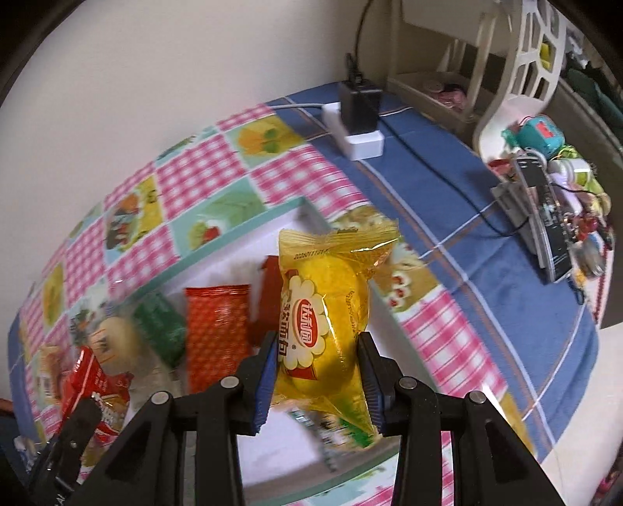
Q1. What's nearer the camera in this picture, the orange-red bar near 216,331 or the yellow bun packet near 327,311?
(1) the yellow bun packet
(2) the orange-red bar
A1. 1

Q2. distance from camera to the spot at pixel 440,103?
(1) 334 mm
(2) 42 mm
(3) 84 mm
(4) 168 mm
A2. 1

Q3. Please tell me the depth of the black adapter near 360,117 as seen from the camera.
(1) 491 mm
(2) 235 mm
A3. 2

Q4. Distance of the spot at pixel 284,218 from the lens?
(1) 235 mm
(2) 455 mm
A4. 1

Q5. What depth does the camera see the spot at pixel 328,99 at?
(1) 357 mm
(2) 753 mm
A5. 1

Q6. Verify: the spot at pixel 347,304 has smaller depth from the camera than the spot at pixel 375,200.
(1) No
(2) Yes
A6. 2

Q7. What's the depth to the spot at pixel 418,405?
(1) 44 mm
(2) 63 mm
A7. 2

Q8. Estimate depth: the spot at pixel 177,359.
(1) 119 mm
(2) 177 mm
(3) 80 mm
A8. 2

